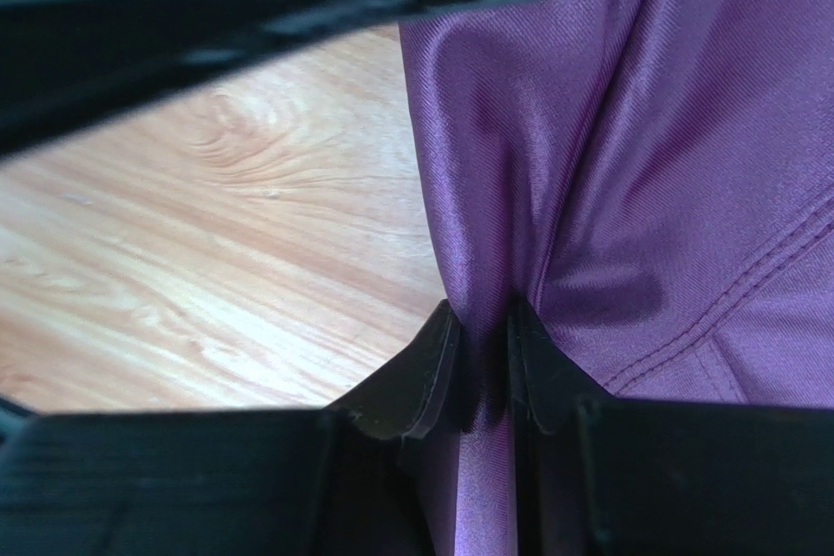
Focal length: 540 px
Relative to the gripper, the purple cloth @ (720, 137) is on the right.
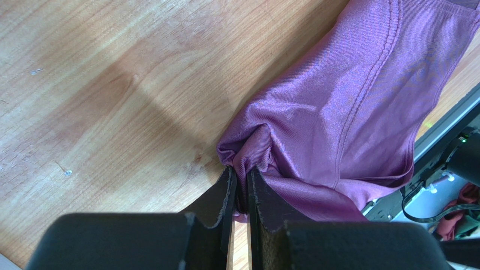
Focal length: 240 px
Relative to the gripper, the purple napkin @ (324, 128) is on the right.
